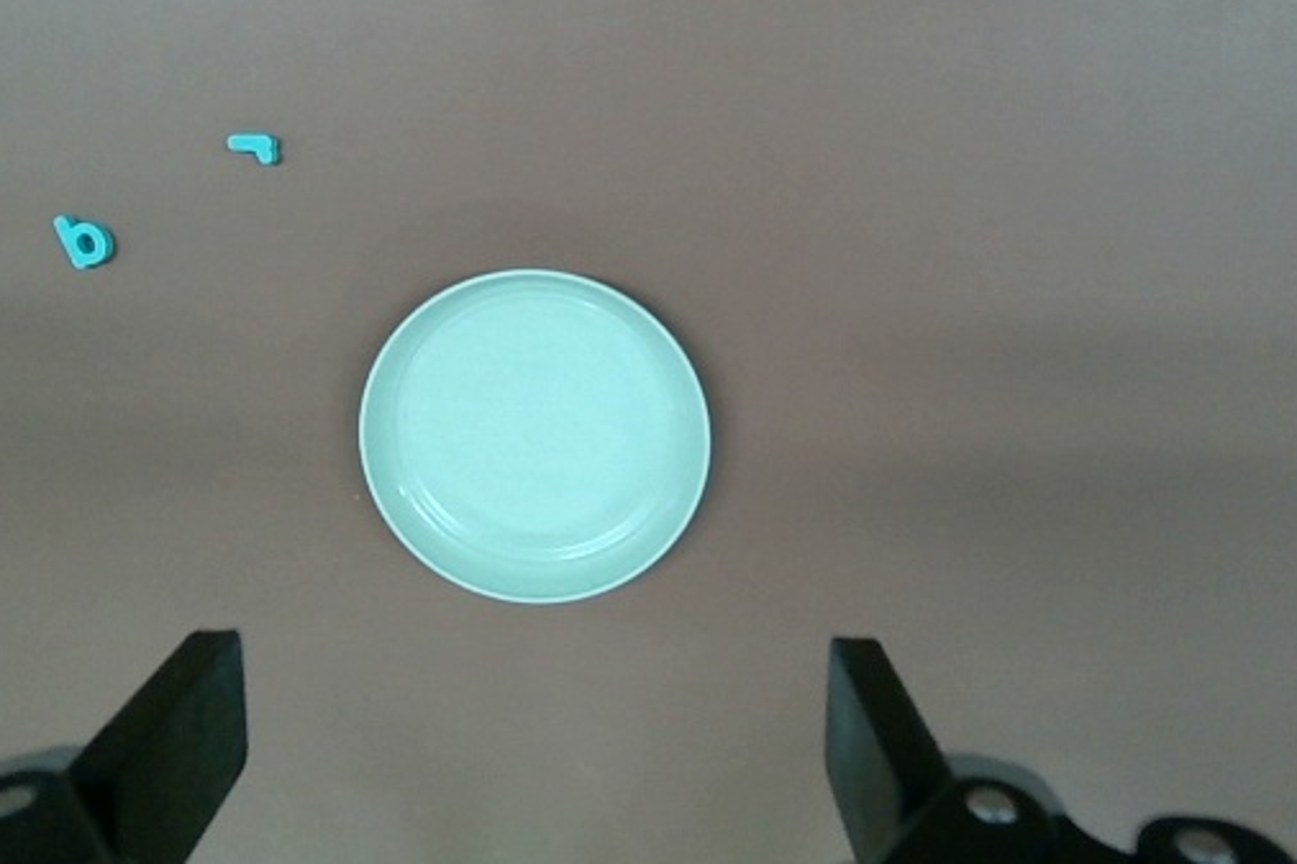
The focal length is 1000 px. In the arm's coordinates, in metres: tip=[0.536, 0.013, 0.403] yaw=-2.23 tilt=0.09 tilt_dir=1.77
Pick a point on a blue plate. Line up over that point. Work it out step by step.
Blue plate: at (534, 411)
Going straight down, the gripper lands at: (626, 274)
Offset right in the image ≈ -0.054 m
Offset up in the image ≈ -0.080 m
Image right, in the arm's axes = (cos(yaw), sin(yaw)) = (cos(-2.23), sin(-2.23)) = (-0.612, -0.790)
Image up, in the arm's axes = (-sin(yaw), cos(yaw)) = (0.790, -0.612)
Move = offset right × image right + offset up × image up = -0.054 × (-0.612, -0.790) + (-0.080) × (0.790, -0.612) = (-0.030, 0.092) m
Goal = tip + move = (0.536, 0.013) + (-0.030, 0.092) = (0.506, 0.105) m
Distance to move = √((-0.030)² + 0.092²) = 0.097 m
Lined up to begin with (within 0.02 m)? 0.097 ≥ 0.02, so no
